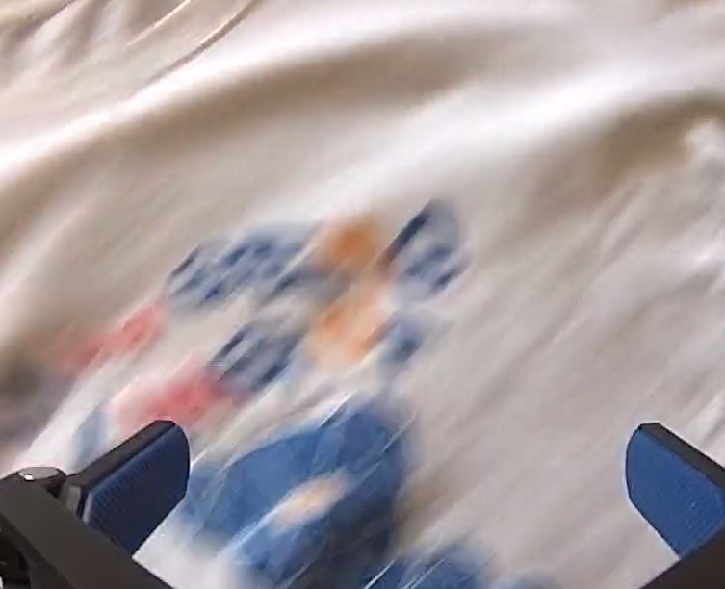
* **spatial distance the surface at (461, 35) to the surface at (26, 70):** 14.6 cm
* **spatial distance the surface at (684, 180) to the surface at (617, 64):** 5.0 cm
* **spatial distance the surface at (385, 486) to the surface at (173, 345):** 6.9 cm
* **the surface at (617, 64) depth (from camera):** 24.4 cm
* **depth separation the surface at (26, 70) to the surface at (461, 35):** 3.3 cm
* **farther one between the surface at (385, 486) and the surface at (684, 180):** the surface at (684, 180)
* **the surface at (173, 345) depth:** 19.1 cm
